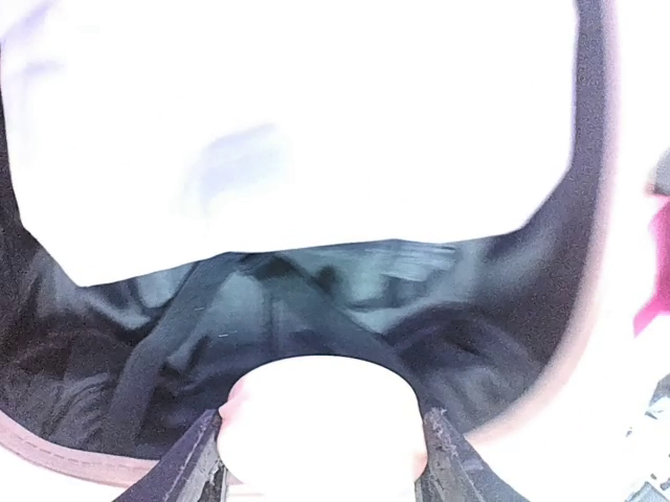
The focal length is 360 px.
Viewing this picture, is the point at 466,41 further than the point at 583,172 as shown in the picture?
No

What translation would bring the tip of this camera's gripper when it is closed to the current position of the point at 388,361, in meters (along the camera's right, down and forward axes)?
(0.044, 0.027, 0.143)

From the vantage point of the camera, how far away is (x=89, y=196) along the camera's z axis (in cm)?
13.1

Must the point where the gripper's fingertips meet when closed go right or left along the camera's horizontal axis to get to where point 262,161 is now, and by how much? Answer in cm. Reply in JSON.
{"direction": "left", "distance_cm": 2.6}

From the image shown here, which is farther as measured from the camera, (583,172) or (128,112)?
(583,172)

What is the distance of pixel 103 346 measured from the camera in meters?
0.205

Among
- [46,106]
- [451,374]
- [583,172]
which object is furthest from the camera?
[451,374]

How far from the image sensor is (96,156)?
0.419ft

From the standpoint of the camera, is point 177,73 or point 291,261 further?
point 291,261

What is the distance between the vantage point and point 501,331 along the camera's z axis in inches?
8.86

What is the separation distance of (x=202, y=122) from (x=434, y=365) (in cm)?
20.7

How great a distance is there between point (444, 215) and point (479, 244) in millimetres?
92

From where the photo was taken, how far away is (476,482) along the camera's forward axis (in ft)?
0.186

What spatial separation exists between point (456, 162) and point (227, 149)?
0.101 meters

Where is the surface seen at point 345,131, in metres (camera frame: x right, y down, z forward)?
(0.008, -0.048, 0.144)

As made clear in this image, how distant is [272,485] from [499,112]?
7.00 inches

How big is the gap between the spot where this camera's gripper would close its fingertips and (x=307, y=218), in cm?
9.0

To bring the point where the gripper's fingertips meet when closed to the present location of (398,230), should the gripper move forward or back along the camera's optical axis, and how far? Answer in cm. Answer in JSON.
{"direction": "forward", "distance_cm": 6.5}

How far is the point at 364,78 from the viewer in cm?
13.9

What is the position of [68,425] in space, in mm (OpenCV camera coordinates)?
(-155, 108, 157)

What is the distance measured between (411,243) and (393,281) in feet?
0.204

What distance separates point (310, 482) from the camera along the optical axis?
7.6 centimetres

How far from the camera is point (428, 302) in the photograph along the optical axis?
24.6 cm

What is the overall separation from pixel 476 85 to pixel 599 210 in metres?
0.106

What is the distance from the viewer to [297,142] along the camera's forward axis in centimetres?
14.4

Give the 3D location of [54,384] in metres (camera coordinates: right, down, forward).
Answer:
(-0.172, 0.088, 0.169)

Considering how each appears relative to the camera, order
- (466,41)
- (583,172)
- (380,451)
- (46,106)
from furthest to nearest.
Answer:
(583,172)
(466,41)
(46,106)
(380,451)
